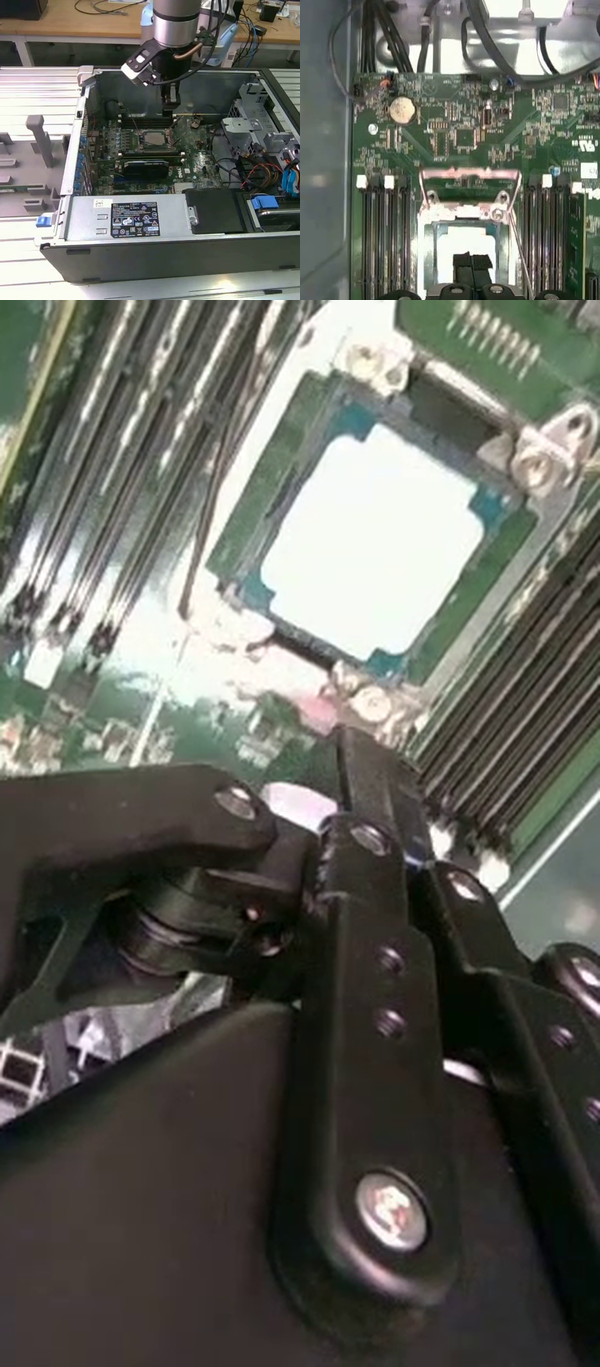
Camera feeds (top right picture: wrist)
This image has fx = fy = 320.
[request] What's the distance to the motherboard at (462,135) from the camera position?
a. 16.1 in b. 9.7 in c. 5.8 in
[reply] b
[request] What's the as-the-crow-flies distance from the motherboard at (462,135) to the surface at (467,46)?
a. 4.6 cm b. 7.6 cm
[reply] b
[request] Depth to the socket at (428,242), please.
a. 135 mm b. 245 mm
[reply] b
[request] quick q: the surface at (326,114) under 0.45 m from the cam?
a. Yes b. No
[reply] a
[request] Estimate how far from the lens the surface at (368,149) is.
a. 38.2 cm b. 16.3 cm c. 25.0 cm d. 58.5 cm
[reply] c
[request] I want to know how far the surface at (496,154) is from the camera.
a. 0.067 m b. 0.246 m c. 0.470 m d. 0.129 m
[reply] b
